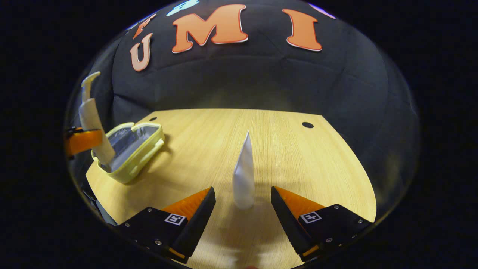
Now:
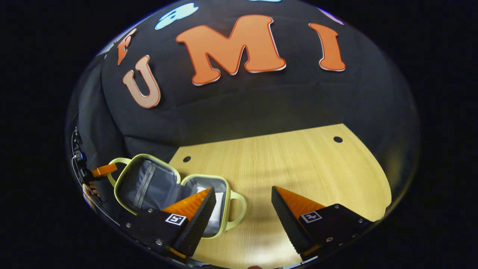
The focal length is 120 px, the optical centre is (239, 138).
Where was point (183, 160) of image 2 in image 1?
[150, 120]
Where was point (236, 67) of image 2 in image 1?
[204, 40]
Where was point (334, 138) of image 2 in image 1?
[303, 123]
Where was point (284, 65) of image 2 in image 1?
[246, 38]
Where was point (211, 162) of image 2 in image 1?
[168, 122]
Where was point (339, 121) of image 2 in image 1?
[316, 111]
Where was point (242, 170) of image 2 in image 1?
[186, 130]
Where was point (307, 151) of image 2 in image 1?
[261, 125]
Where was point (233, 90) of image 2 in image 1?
[200, 58]
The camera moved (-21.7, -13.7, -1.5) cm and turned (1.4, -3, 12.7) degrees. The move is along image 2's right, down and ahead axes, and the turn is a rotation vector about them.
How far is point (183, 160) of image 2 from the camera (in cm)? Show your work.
Match in image 1: (150, 120)
Lens distortion: too large to triangulate
Depth by eye: about 64.7 cm
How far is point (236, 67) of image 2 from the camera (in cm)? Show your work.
Match in image 1: (204, 40)
Lens distortion: too large to triangulate
Depth by eye: about 36.3 cm
